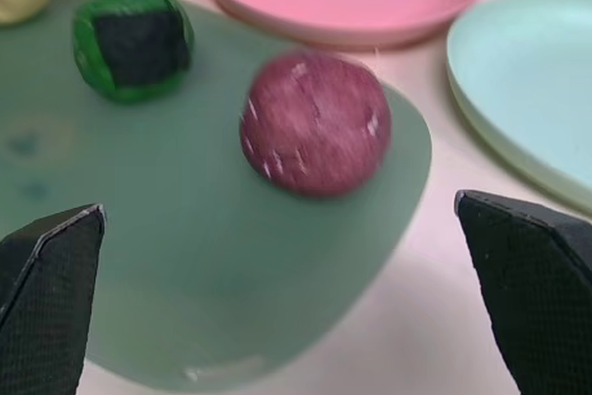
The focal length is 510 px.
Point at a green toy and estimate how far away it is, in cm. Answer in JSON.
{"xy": [130, 29], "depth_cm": 23.2}
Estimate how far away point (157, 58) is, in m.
0.241
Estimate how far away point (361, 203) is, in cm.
21.8
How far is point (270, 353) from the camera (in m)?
0.171
